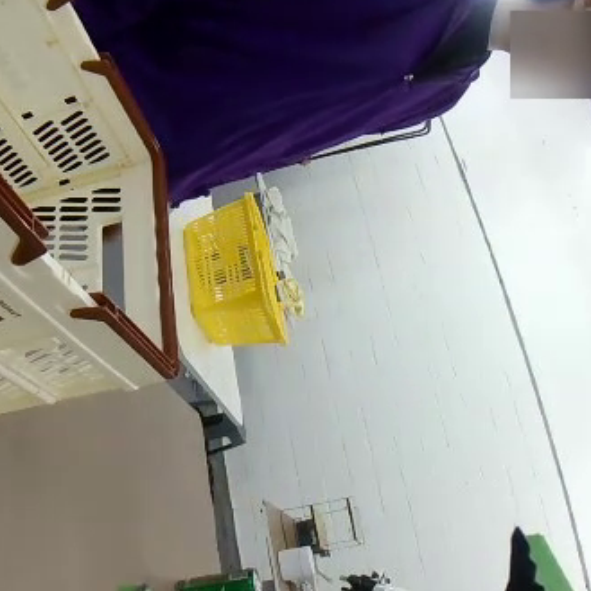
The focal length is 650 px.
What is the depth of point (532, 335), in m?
4.218
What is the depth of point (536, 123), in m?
4.600
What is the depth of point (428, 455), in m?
4.216
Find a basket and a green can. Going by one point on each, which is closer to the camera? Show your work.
Basket: pixel (236, 306), depth: about 155.0 cm
Green can: pixel (216, 590), depth: about 102.9 cm
Comparison: 102.9 < 155.0
Answer: green can
